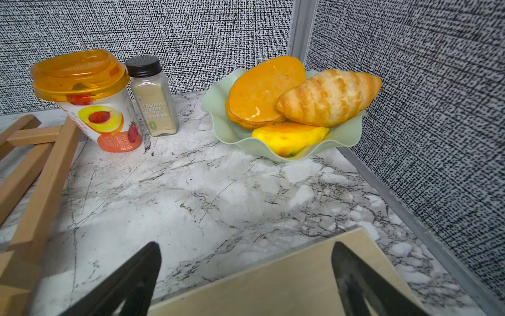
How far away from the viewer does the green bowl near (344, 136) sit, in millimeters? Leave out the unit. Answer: 219
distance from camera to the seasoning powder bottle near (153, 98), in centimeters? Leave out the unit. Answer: 25.6
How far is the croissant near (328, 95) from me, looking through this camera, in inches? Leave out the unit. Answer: 8.8
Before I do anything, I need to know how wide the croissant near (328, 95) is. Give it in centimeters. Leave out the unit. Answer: 7.1
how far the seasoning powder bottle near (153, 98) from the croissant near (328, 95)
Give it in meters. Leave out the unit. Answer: 0.241
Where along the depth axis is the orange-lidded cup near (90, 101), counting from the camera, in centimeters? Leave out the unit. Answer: 20.7
